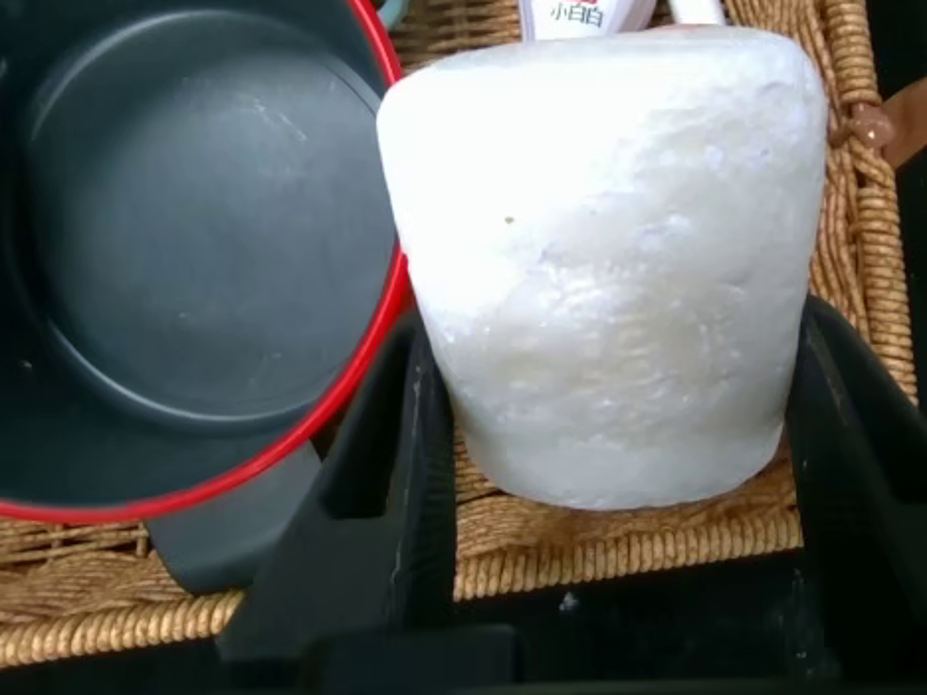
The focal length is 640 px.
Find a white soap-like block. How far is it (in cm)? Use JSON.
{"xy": [603, 161], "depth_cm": 8.2}
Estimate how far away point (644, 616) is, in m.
0.215
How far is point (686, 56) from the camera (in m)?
0.080
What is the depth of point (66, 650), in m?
0.140
